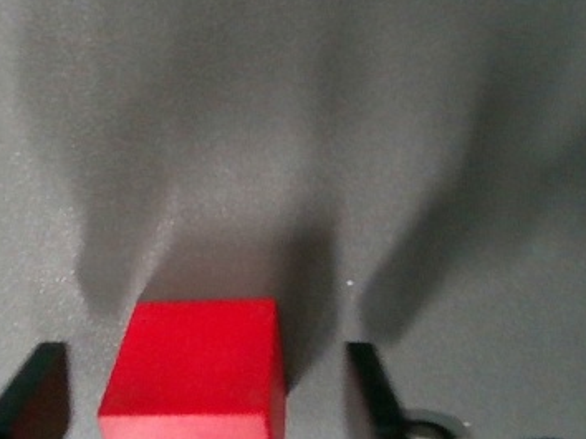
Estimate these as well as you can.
Estimate depth: point (278, 144).
(A) 3.7 centimeters
(B) 12.9 centimeters
(C) 6.9 centimeters
(D) 24.0 centimeters
=> (B) 12.9 centimeters
what's the real distance point (320, 312) to point (53, 77)
(A) 7.9 centimeters
(B) 2.7 centimeters
(C) 4.6 centimeters
(D) 13.5 centimeters
=> (A) 7.9 centimeters
Estimate the real-world distance between point (278, 144) and point (48, 380).
(A) 38.9 centimeters
(B) 7.4 centimeters
(C) 12.8 centimeters
(D) 22.3 centimeters
=> (B) 7.4 centimeters
